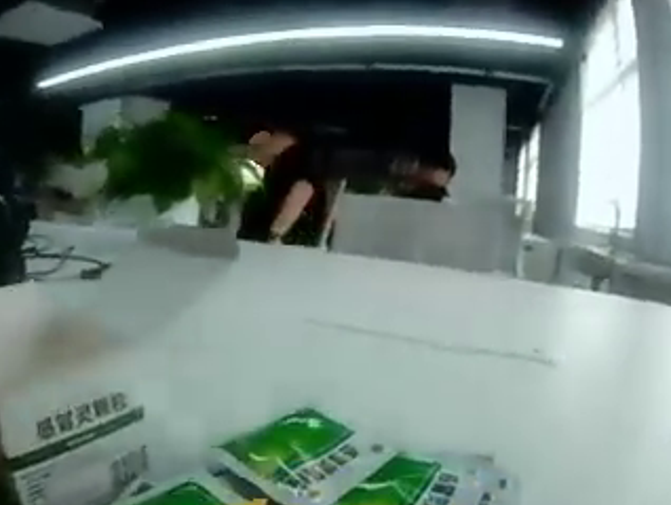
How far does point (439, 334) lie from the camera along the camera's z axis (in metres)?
0.516

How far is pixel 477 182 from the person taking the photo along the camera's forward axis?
475.1cm

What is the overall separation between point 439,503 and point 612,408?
0.256 metres

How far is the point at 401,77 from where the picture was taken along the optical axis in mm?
4647

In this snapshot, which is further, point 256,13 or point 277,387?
point 256,13

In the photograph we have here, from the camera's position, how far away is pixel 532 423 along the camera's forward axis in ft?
0.982

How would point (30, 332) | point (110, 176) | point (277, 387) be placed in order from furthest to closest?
point (110, 176), point (277, 387), point (30, 332)

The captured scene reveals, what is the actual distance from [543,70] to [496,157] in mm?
1141

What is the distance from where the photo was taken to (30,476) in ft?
0.427

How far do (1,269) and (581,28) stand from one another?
4.307m

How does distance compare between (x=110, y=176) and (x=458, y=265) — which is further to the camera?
(x=458, y=265)

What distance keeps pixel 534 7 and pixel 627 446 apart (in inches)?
150.59

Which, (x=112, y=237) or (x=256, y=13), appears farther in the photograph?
(x=256, y=13)

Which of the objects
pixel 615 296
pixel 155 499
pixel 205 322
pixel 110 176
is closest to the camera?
pixel 155 499

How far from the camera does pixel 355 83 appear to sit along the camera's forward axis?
4638mm

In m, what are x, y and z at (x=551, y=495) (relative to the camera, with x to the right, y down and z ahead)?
(0.128, 0.134, 0.207)

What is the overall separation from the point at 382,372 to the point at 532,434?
0.484 feet

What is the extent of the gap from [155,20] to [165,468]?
4.094m

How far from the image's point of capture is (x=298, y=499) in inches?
6.75

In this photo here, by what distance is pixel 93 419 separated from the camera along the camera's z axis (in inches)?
6.27

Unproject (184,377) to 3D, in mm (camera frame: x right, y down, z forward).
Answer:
(-120, 99, 332)

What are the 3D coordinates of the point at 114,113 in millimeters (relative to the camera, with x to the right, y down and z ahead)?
(-2487, -1665, 4531)

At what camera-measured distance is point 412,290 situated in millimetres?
766
